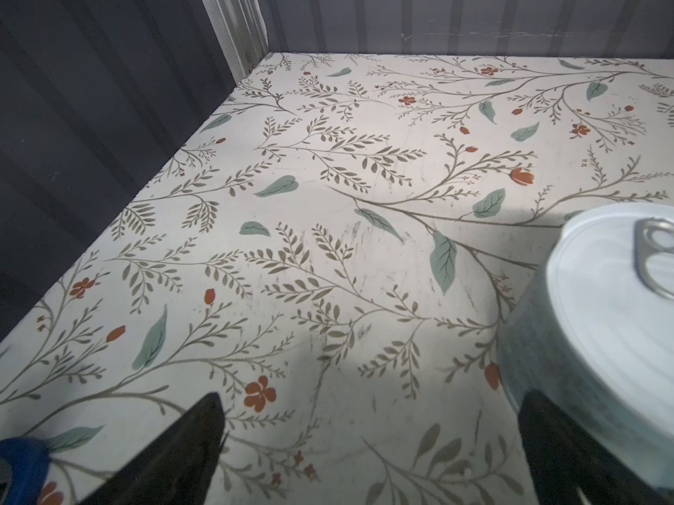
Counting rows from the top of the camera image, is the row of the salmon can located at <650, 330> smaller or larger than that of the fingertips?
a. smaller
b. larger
a. smaller
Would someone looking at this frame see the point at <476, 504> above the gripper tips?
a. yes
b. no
b. no
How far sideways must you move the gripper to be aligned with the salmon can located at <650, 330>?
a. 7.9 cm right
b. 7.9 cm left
a. 7.9 cm right
